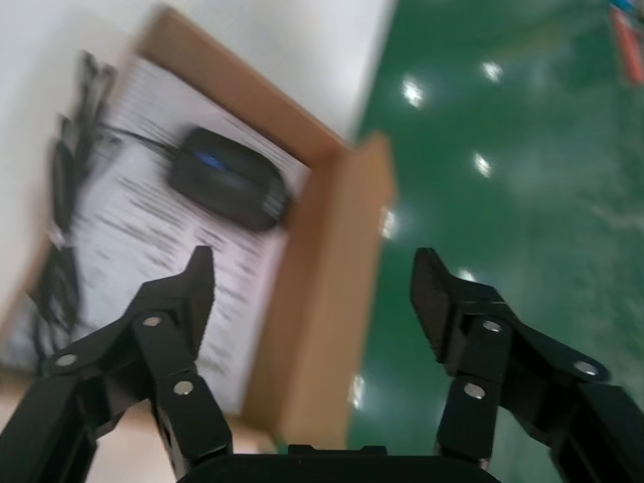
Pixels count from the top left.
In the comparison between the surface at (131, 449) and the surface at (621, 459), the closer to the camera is the surface at (621, 459).
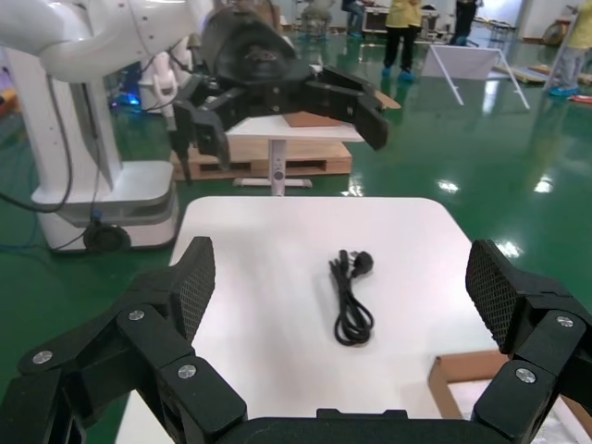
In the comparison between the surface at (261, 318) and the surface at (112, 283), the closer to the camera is the surface at (261, 318).
